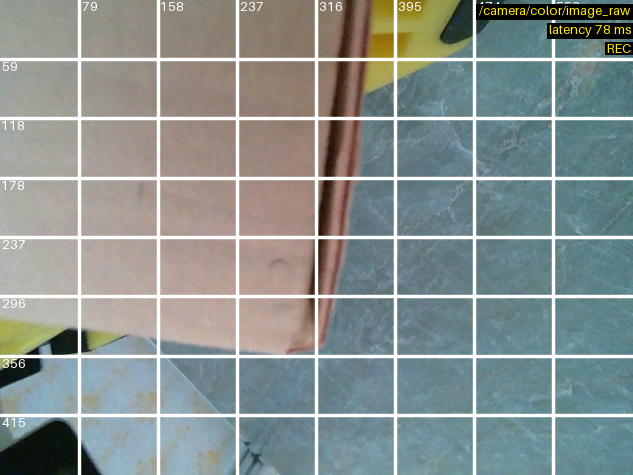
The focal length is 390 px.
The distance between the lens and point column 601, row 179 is 18.2 cm.
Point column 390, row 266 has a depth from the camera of 27.0 cm.
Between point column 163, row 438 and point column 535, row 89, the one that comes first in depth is point column 535, row 89.
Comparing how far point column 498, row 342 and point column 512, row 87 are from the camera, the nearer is point column 512, row 87.
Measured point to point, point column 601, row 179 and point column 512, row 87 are 6.1 cm apart.
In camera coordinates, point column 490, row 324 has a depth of 25.8 cm.
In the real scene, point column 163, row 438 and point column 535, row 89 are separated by 66.4 cm, point to point.
